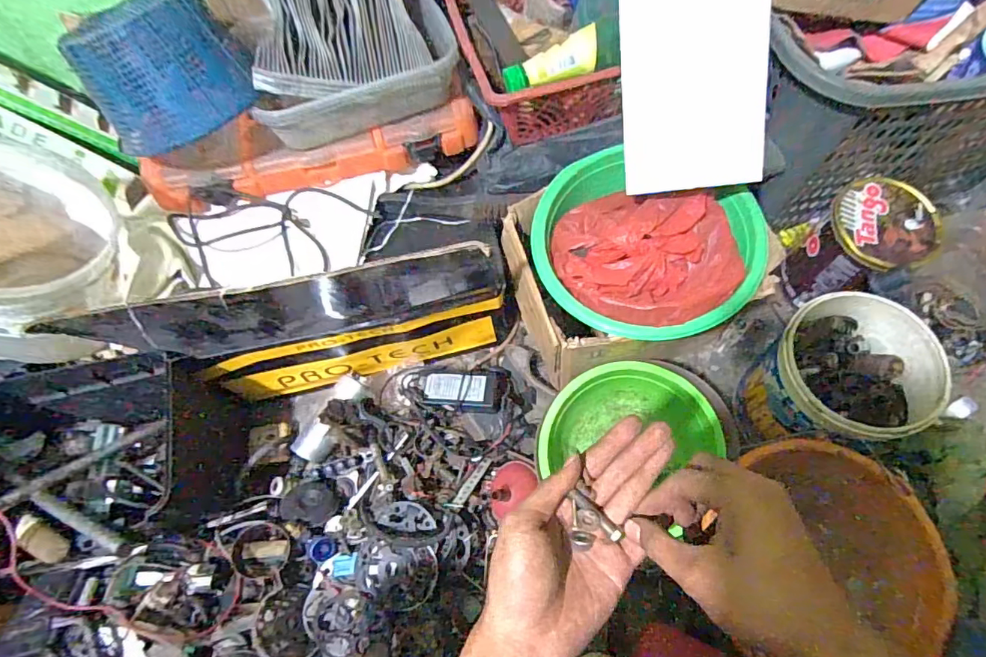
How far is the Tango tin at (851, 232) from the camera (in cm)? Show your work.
Endpoints: (781, 284), (936, 206)
Actual size ≈ 25.6 cm
Size in pixels = √((936 − 781)² + (284 − 206)²) = 174 px
Focal length ≈ 500 px
Depth = focal length × actual size ÷ size in pixels = 500 × 25.6 ÷ 174 = 73.6 cm
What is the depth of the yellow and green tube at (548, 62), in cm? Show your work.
Endpoints: (505, 88), (597, 45)
Actual size ≈ 11.5 cm
Size in pixels = √((597 − 505)² + (88 − 45)²) = 102 px
Depth = focal length × actual size ÷ size in pixels = 500 × 11.5 ÷ 102 = 56.4 cm
